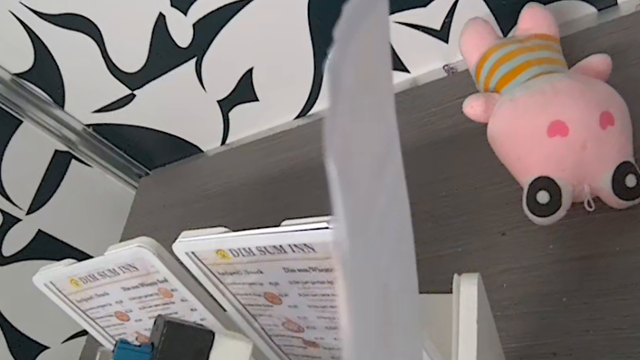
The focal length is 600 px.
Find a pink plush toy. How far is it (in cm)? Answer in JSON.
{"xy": [554, 114], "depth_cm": 46.0}
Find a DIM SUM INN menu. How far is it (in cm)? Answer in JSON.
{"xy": [121, 288], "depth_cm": 51.1}
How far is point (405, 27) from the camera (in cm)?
68.2
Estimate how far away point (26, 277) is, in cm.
85.4
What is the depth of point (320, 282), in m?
0.40
